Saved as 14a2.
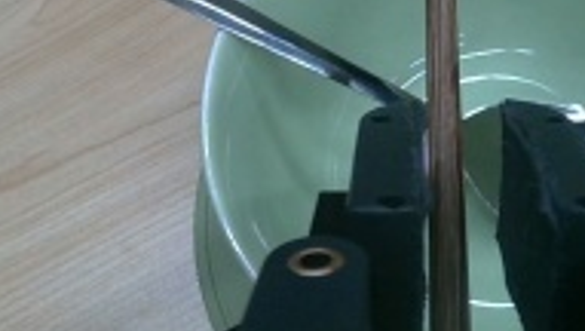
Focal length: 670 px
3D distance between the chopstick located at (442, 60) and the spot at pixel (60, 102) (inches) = 6.6
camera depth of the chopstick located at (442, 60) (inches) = 3.9
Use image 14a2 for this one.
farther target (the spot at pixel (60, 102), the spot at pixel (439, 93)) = spot at pixel (60, 102)
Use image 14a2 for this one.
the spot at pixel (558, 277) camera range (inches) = 3.0
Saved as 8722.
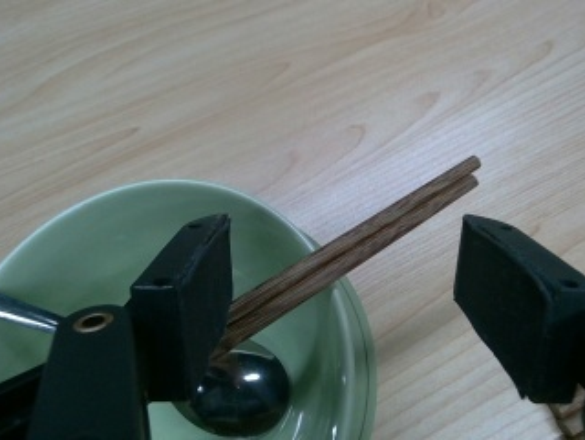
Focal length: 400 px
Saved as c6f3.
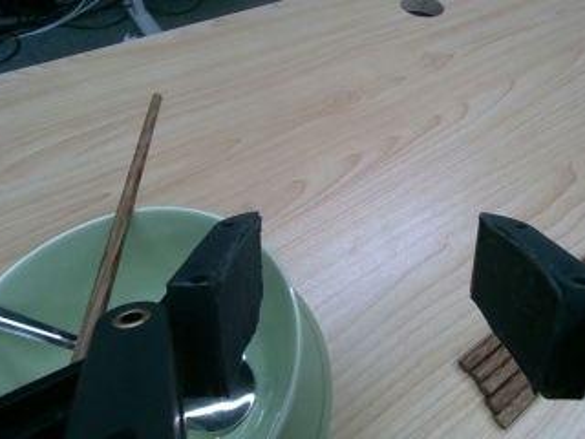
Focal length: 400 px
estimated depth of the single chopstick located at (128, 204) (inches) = 6.9
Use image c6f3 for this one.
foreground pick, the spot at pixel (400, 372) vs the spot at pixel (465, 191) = spot at pixel (400, 372)
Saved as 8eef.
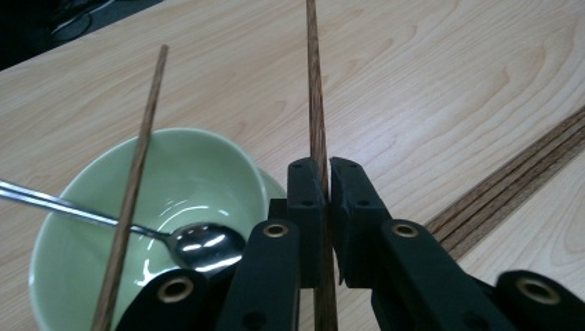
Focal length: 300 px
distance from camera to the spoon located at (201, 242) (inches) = 7.1
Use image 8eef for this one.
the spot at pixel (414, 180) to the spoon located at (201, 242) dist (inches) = 6.3
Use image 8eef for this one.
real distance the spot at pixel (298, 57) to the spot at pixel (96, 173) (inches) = 8.3
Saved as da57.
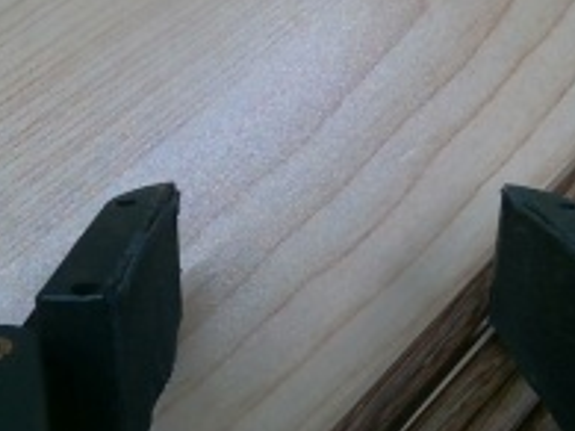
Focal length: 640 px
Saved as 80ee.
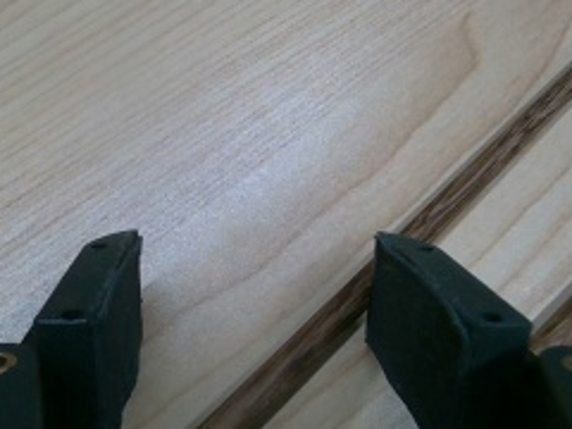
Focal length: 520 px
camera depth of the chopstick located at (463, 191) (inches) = 5.1
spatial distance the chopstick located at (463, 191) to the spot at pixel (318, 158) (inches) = 1.4
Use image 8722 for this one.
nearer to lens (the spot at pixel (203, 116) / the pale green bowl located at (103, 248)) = pale green bowl located at (103, 248)
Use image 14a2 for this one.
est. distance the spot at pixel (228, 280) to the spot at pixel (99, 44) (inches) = 4.0
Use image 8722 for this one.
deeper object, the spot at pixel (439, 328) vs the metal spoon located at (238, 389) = spot at pixel (439, 328)
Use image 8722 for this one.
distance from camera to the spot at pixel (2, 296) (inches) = 5.0
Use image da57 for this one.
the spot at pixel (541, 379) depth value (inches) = 3.3
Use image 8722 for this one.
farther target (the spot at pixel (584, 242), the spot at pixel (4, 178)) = spot at pixel (4, 178)
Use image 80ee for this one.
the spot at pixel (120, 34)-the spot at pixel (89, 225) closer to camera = spot at pixel (89, 225)
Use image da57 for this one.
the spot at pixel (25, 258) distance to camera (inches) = 4.4
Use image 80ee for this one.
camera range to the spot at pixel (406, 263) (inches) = 3.4
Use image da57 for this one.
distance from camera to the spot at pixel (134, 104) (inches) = 4.9
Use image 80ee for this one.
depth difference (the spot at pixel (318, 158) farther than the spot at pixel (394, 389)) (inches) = 1.0
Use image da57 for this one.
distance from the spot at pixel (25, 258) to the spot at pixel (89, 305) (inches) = 2.1
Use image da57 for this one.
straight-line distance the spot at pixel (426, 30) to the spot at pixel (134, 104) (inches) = 2.5
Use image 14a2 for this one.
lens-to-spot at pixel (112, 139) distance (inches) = 8.8
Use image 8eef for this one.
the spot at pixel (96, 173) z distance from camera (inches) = 6.9
